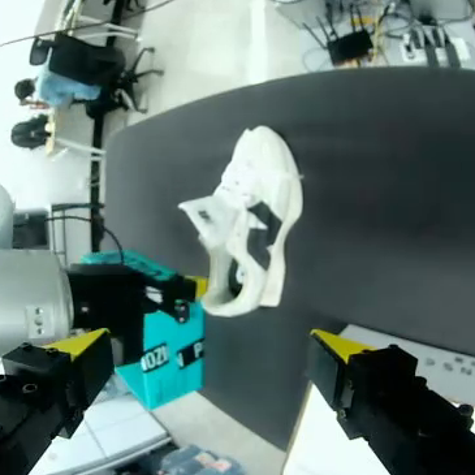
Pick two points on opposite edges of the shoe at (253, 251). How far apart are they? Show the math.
Real size ≈ 23.3 cm
Opposite edges: (231, 160), (267, 304)
Apparent size = √((267 - 231)² + (304 - 160)²) = 148 px
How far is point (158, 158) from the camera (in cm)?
67.7
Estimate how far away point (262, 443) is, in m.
1.480
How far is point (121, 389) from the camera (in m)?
2.923
